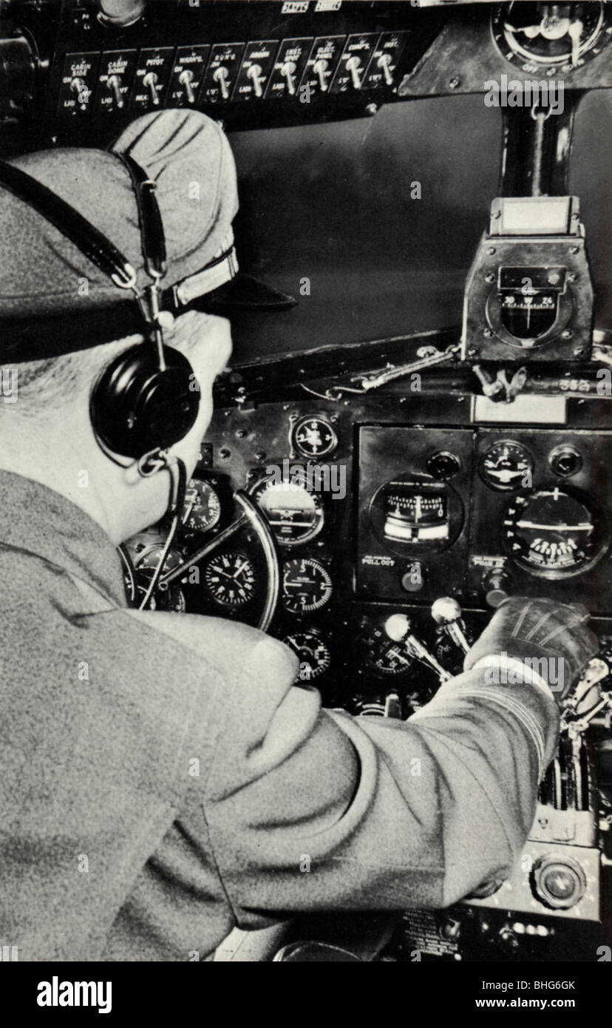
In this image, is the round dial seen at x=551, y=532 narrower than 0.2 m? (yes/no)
yes
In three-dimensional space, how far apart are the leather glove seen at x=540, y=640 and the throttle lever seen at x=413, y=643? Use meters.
about 0.152 m
